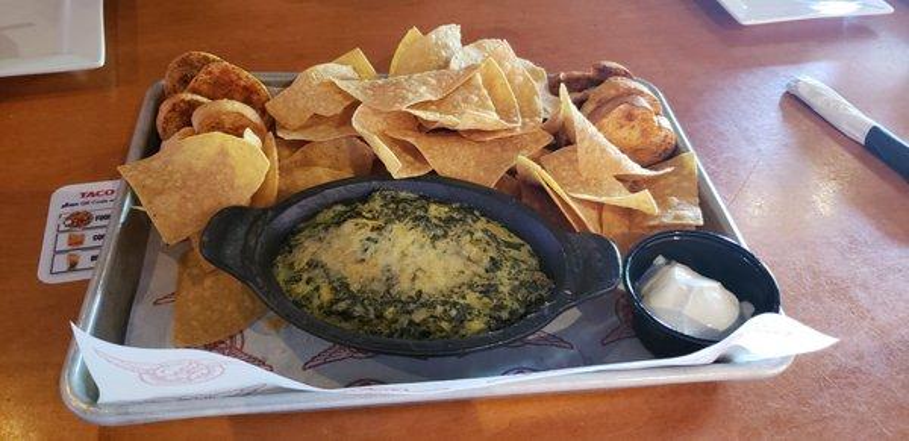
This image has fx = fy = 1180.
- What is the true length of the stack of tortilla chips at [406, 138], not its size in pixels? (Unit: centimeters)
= 29
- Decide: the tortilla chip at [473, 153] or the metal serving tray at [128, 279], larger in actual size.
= metal serving tray
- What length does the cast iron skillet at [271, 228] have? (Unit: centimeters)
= 20
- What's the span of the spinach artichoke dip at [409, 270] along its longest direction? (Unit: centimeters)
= 13
